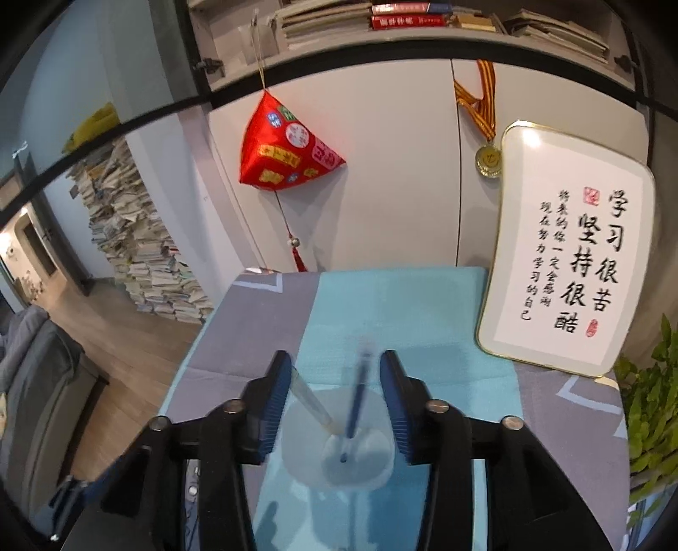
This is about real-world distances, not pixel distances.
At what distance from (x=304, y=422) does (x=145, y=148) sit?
0.689 metres

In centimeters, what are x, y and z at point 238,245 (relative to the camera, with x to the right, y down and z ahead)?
(-25.9, -11.5, 64.4)

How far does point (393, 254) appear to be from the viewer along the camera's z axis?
61.2 cm

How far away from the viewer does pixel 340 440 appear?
0.221m

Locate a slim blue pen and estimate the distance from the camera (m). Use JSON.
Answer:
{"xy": [355, 402], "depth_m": 0.249}

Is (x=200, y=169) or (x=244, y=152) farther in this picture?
(x=200, y=169)

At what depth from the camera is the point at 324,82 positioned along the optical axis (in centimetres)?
36.6

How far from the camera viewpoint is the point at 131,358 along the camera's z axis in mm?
1091

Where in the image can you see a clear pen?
(310,400)

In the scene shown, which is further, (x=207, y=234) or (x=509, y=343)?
(x=207, y=234)

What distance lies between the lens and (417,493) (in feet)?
0.550

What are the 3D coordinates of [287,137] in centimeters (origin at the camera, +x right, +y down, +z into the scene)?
(-8.2, -25.1, 37.4)

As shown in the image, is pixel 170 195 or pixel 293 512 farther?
pixel 170 195

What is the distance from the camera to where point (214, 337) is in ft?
1.165

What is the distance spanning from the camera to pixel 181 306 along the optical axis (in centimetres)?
111.0

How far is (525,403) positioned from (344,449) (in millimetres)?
188

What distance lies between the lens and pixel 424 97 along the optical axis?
349mm

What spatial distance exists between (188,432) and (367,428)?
201mm

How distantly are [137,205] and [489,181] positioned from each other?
3.574 ft
